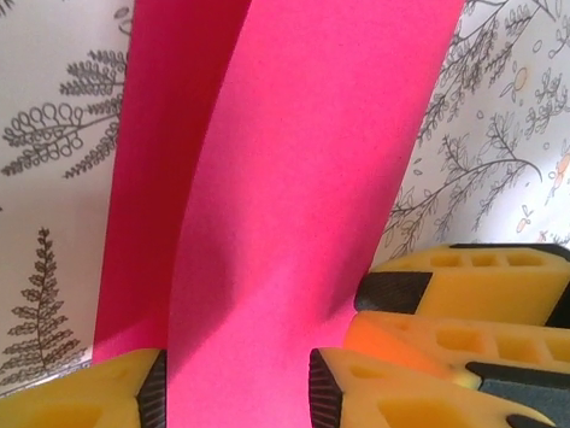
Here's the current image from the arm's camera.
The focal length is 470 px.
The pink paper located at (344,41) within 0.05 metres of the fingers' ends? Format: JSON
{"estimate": false}
